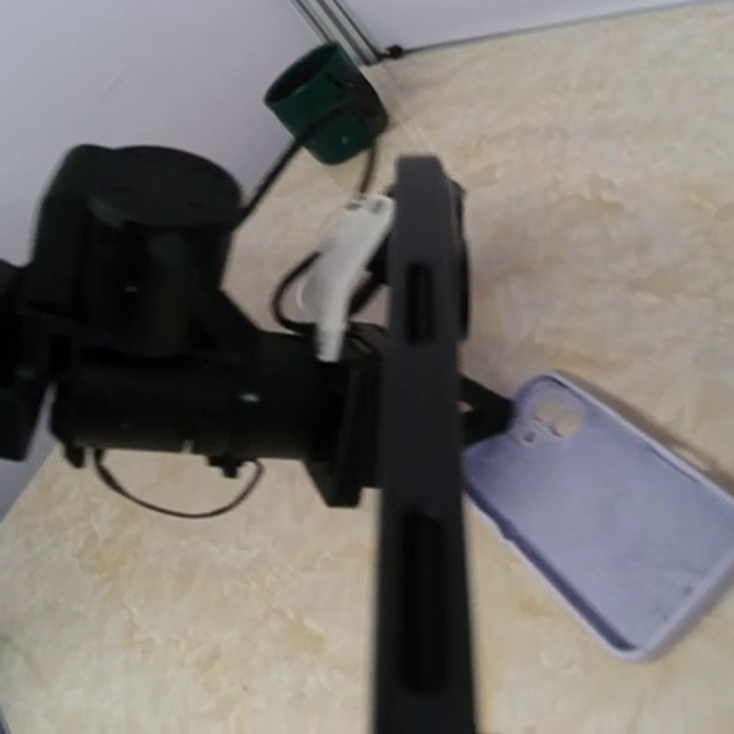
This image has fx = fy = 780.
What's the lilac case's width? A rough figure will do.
0.08 m.
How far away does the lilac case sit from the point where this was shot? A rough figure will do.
0.31 m.
